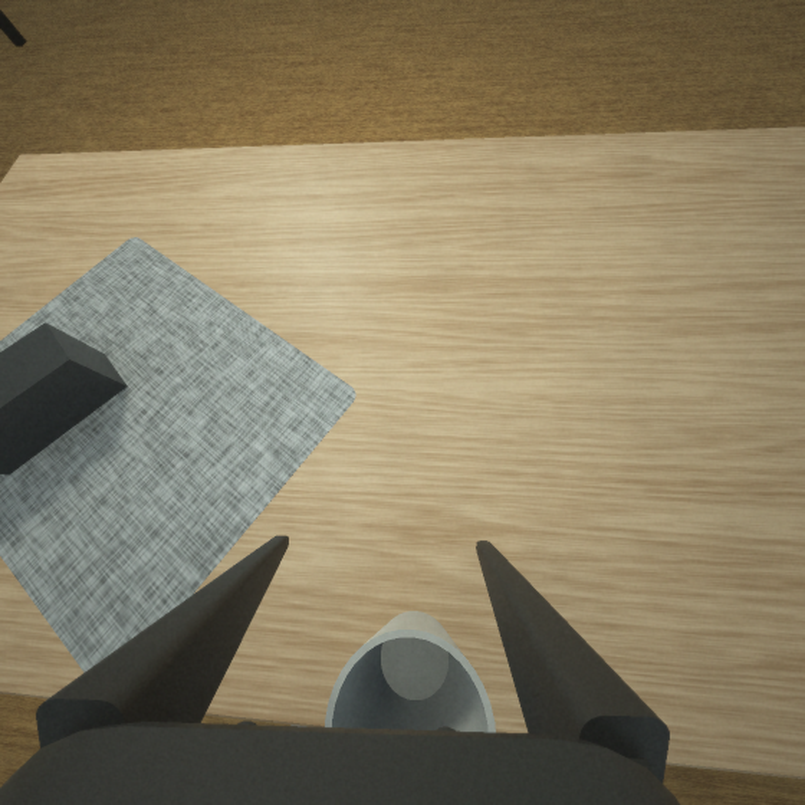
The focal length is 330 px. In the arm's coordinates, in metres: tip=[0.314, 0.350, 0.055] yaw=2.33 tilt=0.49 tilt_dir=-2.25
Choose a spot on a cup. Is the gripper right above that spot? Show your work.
Cup: pixel (410, 682)
Spot straight below the gripper: (398, 536)
Offset right in the image: about 0.011 m
Offset up in the image: about -0.083 m
Image right, in the arm's axes = (cos(yaw), sin(yaw)) = (cos(2.33), sin(2.33)) = (-0.688, 0.725)
Image up, in the arm's axes = (-sin(yaw), cos(yaw)) = (-0.725, -0.688)
Move = offset right * image right + offset up * image up = 0.011 * (-0.688, 0.725) + (-0.083) * (-0.725, -0.688) = (0.053, 0.065) m
New position = tip + move = (0.314, 0.350) + (0.053, 0.065) = (0.367, 0.415) m
Length of the move = sqrt(0.053^2 + 0.065^2) = 0.084 m
Lined up (within 0.02 m)? 0.084 >= 0.02, so no
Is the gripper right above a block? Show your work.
Block: pixel (49, 391)
Spot straight below the gripper: (398, 536)
Offset right in the image: about -0.271 m
Offset up in the image: about 0.096 m
Image right, in the arm's axes = (cos(yaw), sin(yaw)) = (cos(2.33), sin(2.33)) = (-0.688, 0.725)
Image up, in the arm's axes = (-sin(yaw), cos(yaw)) = (-0.725, -0.688)
Move = offset right * image right + offset up * image up = -0.271 * (-0.688, 0.725) + 0.096 * (-0.725, -0.688) = (0.117, -0.263) m
New position = tip + move = (0.314, 0.350) + (0.117, -0.263) = (0.431, 0.087) m
Length of the move = sqrt(0.117^2 + (-0.263)^2) = 0.288 m
Lined up (within 0.02 m)? 0.288 >= 0.02, so no
